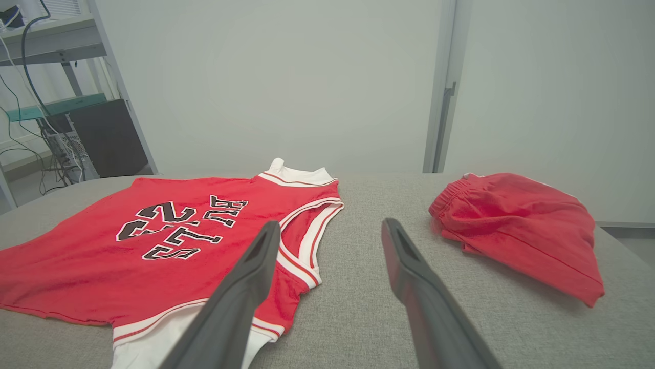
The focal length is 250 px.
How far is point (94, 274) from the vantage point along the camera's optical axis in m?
0.267

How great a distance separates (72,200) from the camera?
482 millimetres

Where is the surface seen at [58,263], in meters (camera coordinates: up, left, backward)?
(-0.094, 0.312, -0.280)

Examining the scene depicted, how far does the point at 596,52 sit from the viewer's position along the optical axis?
566 mm

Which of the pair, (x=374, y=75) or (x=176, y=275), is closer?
(x=176, y=275)

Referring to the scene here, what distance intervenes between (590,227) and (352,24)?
23.70 inches

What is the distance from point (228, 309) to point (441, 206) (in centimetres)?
27.8

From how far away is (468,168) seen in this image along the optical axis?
2.405 feet

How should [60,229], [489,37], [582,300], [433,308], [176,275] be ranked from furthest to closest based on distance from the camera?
[489,37], [60,229], [176,275], [582,300], [433,308]

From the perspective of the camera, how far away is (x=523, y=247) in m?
0.243

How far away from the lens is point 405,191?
0.382m

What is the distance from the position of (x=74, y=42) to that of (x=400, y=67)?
0.940m

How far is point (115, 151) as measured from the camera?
113.2 centimetres

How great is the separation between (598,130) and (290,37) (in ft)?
2.833

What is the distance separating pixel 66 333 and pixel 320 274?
247 mm

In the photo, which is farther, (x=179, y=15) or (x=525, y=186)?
(x=179, y=15)

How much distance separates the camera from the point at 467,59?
618mm

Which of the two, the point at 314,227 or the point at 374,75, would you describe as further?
the point at 374,75

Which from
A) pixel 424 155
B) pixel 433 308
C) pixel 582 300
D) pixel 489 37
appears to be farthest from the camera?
pixel 424 155

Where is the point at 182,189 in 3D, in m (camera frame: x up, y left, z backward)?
(-0.010, 0.260, -0.455)

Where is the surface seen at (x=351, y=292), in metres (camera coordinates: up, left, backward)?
(-0.099, -0.024, -0.227)

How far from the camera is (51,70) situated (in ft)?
4.137

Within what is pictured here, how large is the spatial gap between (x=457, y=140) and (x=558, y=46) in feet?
1.017
